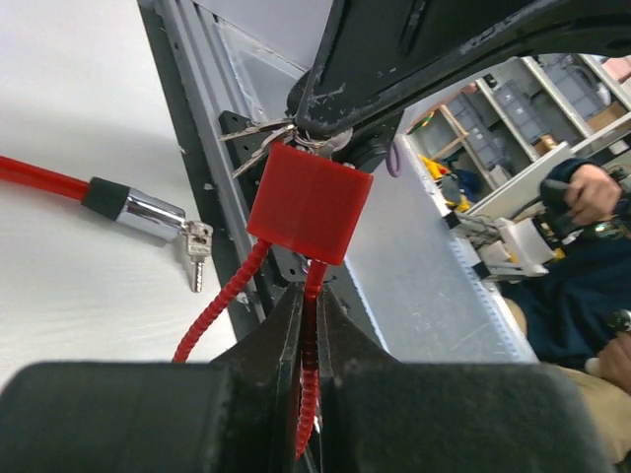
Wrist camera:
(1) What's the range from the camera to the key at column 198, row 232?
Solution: Approx. 271 mm
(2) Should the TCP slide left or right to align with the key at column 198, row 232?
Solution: Left
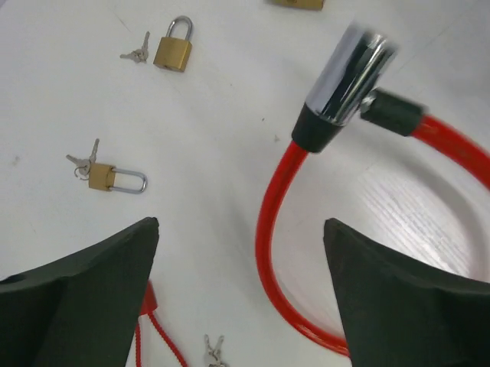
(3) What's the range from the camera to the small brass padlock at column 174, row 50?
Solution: Approx. 312 mm
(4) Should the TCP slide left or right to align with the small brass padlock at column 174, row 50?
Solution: Left
